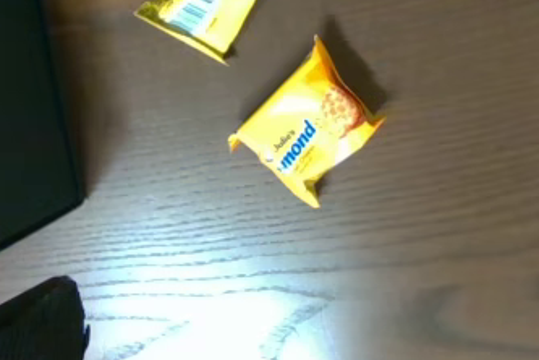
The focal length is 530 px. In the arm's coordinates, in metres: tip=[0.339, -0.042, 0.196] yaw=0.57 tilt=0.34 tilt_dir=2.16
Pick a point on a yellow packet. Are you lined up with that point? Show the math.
Yellow packet: pixel (311, 125)
Going straight down, the gripper lands at: (334, 157)
Error right in the picture ~ -0.012 m
Error up in the picture ~ 0.016 m
Picture right, in the arm's axes = (cos(yaw), sin(yaw)) = (cos(0.57), sin(0.57)) = (0.842, 0.540)
Picture up, in the arm's axes = (-sin(yaw), cos(yaw)) = (-0.540, 0.842)
Move = error right * picture right + error up * picture up = -0.012 * (0.842, 0.540) + 0.016 * (-0.540, 0.842) = (-0.019, 0.007) m
New position = tip + move = (0.339, -0.042) + (-0.019, 0.007) = (0.320, -0.035) m
Length of the move = sqrt((-0.019)**2 + 0.007**2) = 0.02025 m
Lined up (within 0.02 m)? 0.02025 >= 0.02, so no
